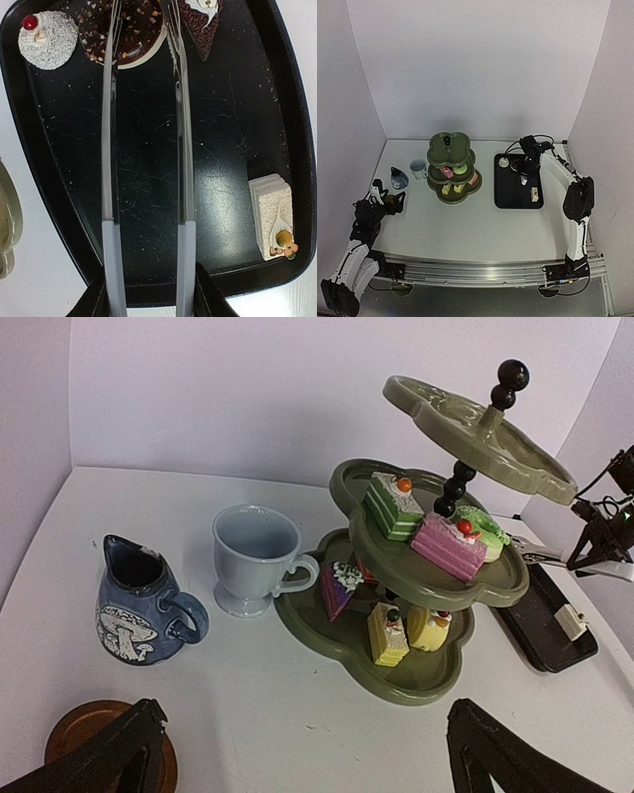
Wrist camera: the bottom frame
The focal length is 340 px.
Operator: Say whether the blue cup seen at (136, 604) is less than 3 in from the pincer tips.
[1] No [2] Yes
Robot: [1]
